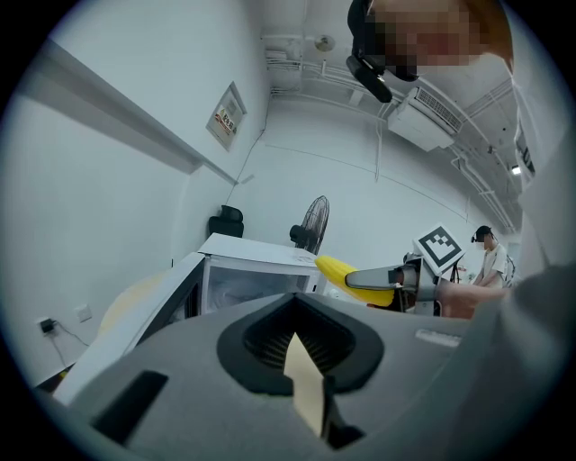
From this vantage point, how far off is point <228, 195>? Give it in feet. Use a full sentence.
Measured from the camera, point <228, 195> is 5.0 ft away.
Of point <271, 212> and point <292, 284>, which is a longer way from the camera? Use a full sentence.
Looking at point <271, 212> and point <292, 284>, the one further back is point <271, 212>.
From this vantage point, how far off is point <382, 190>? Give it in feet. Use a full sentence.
Measured from the camera, point <382, 190> is 5.5 ft away.
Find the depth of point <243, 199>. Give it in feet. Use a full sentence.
The range from the camera to point <243, 199> is 5.6 ft.
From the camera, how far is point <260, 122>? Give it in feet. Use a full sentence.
The range from the camera to point <260, 122> is 5.2 ft.
